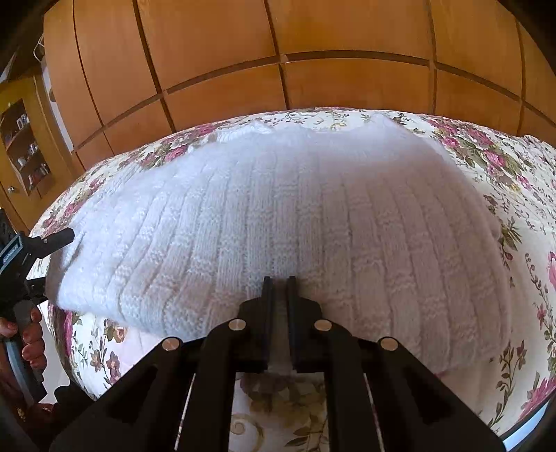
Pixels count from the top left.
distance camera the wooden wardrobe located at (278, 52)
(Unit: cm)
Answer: 38.1 centimeters
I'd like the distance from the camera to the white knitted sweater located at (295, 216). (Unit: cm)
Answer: 13.7 centimeters
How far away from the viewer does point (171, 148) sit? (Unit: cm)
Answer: 38.8 centimeters
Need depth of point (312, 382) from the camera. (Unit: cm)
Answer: 8.6 centimeters
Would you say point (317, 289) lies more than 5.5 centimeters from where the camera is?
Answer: yes
